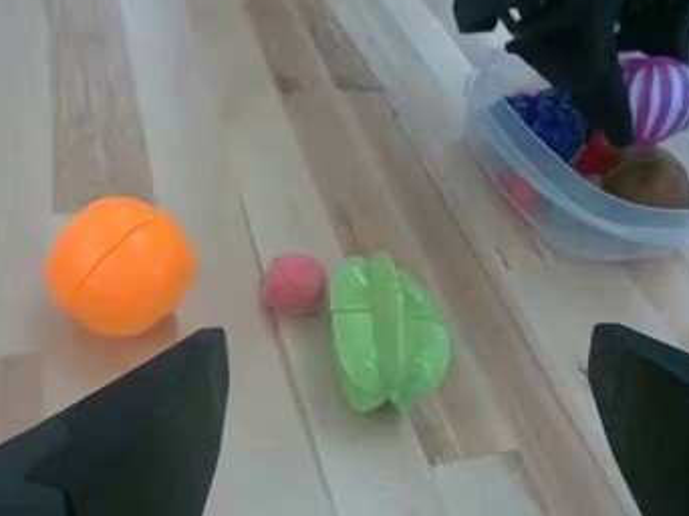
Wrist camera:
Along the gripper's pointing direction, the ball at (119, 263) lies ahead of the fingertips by 11.7 centimeters.
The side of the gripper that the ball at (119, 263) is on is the left.
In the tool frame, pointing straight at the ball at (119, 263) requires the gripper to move down.
